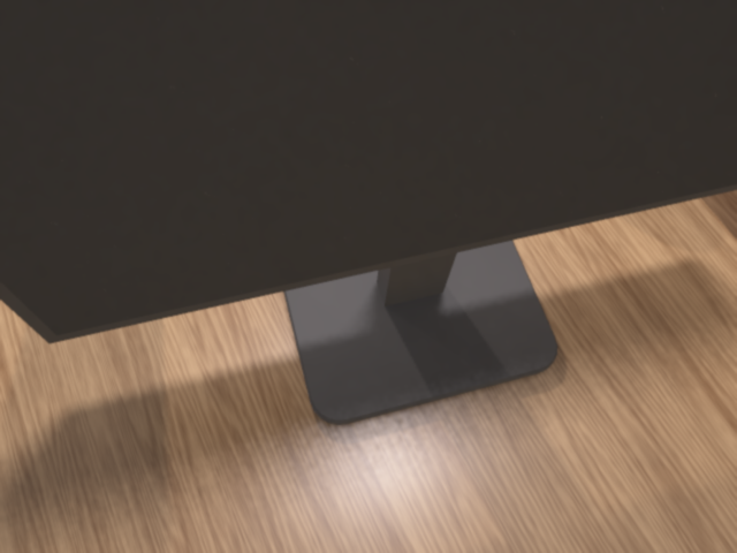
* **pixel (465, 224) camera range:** 43.9cm
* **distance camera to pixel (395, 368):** 52.9cm
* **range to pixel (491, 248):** 58.7cm
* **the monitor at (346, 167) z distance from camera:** 34.4cm
